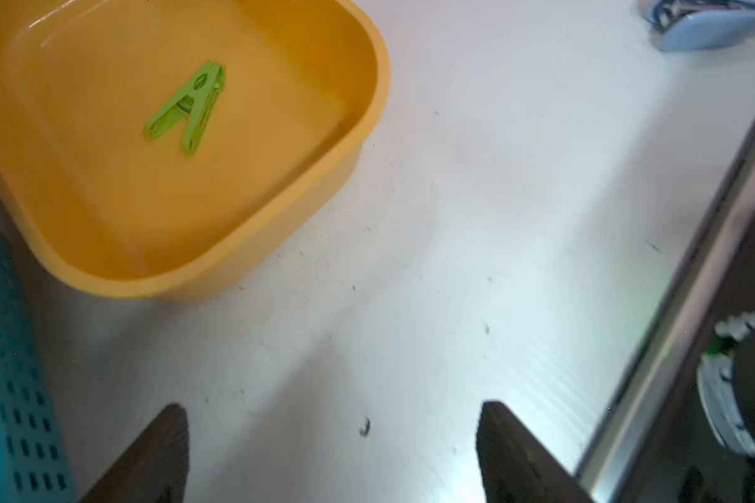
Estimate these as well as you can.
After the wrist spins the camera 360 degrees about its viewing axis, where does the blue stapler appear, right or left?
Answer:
Right
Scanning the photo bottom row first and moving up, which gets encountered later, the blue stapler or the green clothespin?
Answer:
The blue stapler
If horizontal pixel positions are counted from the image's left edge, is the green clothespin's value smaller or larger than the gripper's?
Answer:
Smaller
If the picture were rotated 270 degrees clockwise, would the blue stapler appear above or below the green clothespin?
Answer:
Above
